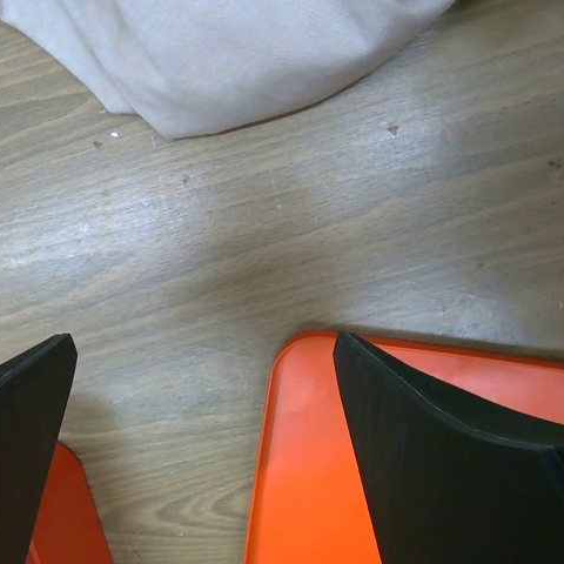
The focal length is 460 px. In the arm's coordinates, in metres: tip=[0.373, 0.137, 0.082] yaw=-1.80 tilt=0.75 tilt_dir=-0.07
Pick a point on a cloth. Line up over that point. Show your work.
Cloth: at (202, 67)
Spot straight below the gripper: (228, 308)
Error right in the image ≈ -0.004 m
Error up in the image ≈ 0.096 m
Image right, in the arm's axes = (cos(yaw), sin(yaw)) = (cos(-1.80), sin(-1.80)) = (-0.227, -0.974)
Image up, in the arm's axes = (-sin(yaw), cos(yaw)) = (0.974, -0.227)
Move = error right · image right + error up · image up = -0.004 · (-0.227, -0.974) + 0.096 · (0.974, -0.227) = (0.094, -0.018) m
Goal = tip + move = (0.373, 0.137) + (0.094, -0.018) = (0.467, 0.119) m
Distance to move = √(0.094² + (-0.018)²) = 0.096 m
Already lined up (within 0.02 m)? 0.096 ≥ 0.02, so no
